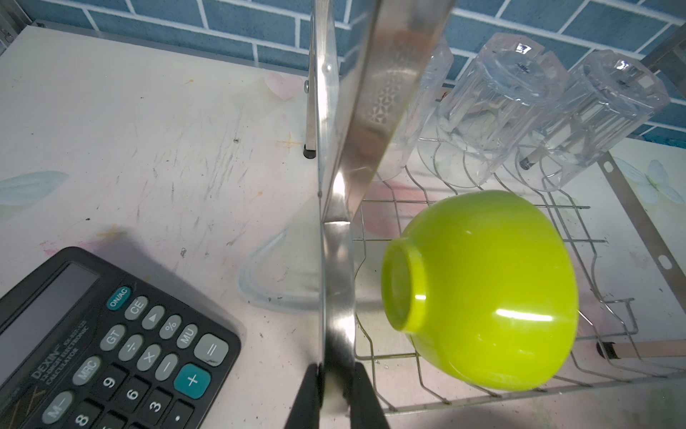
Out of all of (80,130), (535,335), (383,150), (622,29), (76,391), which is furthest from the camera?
(622,29)

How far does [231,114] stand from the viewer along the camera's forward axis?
298 mm

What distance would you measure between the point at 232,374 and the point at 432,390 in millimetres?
174

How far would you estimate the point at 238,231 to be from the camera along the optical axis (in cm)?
24.3

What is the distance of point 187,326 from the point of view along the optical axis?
18.7 cm

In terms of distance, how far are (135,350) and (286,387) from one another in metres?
0.114

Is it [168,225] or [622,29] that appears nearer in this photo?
[168,225]

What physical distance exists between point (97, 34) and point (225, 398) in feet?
1.507

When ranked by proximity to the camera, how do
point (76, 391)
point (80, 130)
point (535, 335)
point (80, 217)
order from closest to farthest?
point (535, 335)
point (76, 391)
point (80, 217)
point (80, 130)

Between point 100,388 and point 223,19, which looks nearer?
point 100,388

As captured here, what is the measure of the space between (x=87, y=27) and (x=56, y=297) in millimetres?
380

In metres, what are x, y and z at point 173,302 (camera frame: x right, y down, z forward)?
(-0.127, 0.050, 0.191)

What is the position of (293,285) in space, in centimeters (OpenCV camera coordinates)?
(-3.9, 4.5, 23.1)

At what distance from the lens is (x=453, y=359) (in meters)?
0.098

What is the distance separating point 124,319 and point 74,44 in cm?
35.2

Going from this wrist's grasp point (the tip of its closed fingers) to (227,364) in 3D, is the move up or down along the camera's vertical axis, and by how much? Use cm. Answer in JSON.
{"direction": "down", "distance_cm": 4.3}

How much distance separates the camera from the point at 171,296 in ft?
0.630

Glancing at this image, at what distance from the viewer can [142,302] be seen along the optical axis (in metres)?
0.184

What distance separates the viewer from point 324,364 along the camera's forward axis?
0.080 meters

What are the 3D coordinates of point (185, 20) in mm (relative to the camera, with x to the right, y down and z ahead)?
(-199, -268, 324)

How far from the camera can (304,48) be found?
0.348 meters

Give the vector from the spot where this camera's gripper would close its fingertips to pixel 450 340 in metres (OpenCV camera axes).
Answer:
(0.047, -0.011, 0.003)

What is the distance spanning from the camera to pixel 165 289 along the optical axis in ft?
0.696

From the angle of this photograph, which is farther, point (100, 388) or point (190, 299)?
point (190, 299)

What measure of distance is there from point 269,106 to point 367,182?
0.294 m

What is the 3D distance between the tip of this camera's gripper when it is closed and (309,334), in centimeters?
13.0

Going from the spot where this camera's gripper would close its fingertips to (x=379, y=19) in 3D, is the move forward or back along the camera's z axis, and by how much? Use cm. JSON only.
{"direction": "back", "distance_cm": 4.8}
